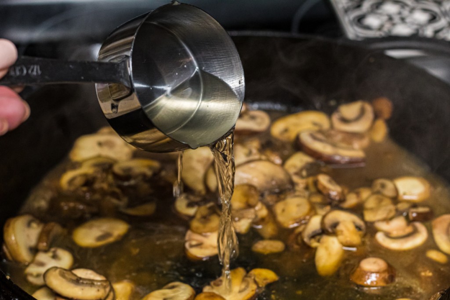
Guess the length of the brown mushroom cap at (373, 273).

0.9 in

Tell me which of the brown mushroom cap at (373, 273) and the sliced mushroom at (329, 150) is more distant from the lens.

the sliced mushroom

If you measured the sliced mushroom at (329, 150) with a tape, what would you get along its longest side?

1.8 in

how far is it the sliced mushroom at (329, 150) to the brown mushroom cap at (373, 273)

4.5 in

